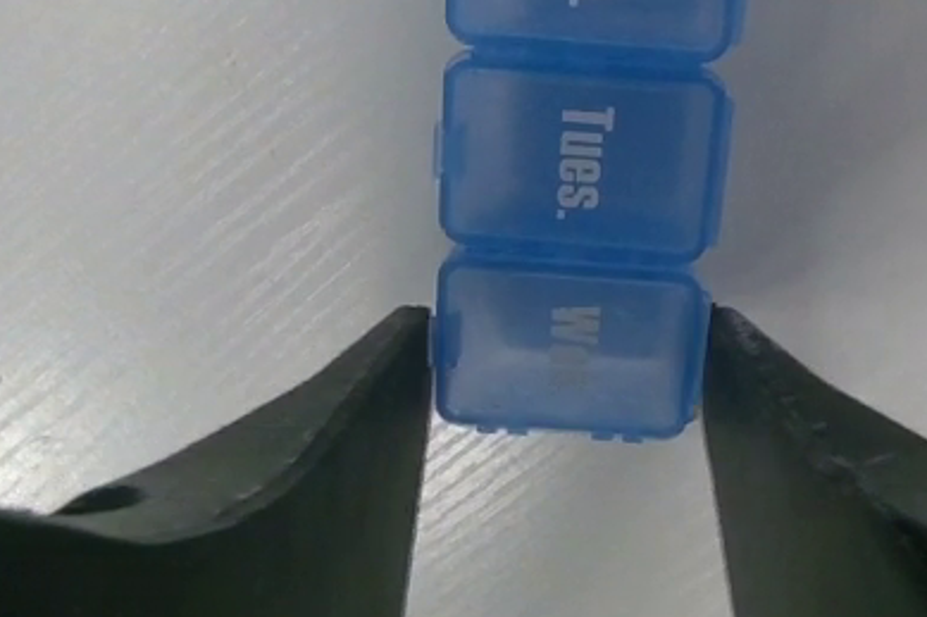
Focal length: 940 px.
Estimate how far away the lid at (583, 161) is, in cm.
13.2
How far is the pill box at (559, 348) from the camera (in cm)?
14.0
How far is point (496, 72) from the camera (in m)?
0.13
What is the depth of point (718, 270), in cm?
15.9
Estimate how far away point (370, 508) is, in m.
0.10
